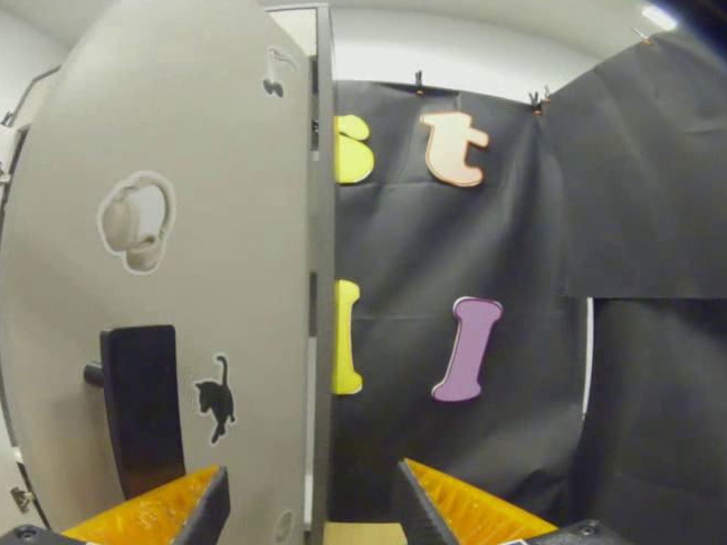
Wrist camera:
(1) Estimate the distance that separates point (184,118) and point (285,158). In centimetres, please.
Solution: Straight line: 11.3 cm.
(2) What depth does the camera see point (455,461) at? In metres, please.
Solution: That's 0.794 m.
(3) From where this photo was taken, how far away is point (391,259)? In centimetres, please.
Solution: It's 86.9 cm away.
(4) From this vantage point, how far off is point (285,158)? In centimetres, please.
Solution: Roughly 27.7 cm from the viewpoint.
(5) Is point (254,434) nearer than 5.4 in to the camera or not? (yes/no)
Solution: no
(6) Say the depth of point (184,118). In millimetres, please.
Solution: It's about 170 mm away.
